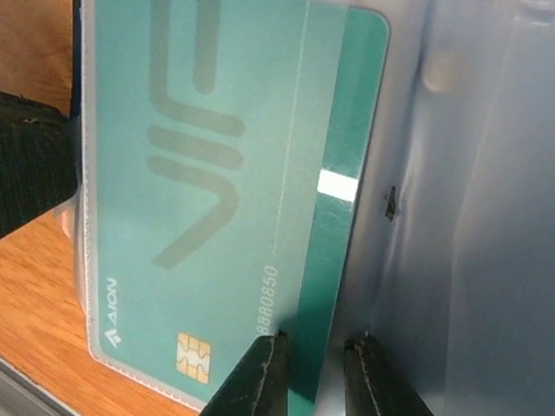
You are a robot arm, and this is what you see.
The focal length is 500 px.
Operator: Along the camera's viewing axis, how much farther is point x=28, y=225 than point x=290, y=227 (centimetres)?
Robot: roughly 5.9 cm
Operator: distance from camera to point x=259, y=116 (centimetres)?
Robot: roughly 8.2 cm
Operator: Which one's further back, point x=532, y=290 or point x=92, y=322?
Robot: point x=92, y=322
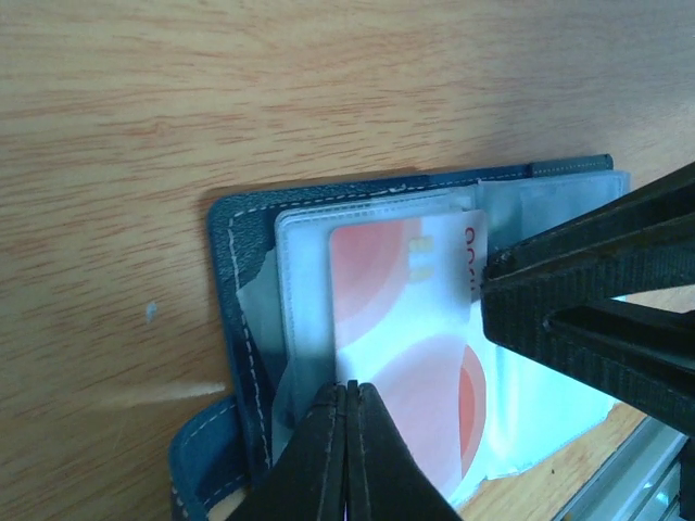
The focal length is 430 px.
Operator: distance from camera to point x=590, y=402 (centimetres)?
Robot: roughly 15.0 cm
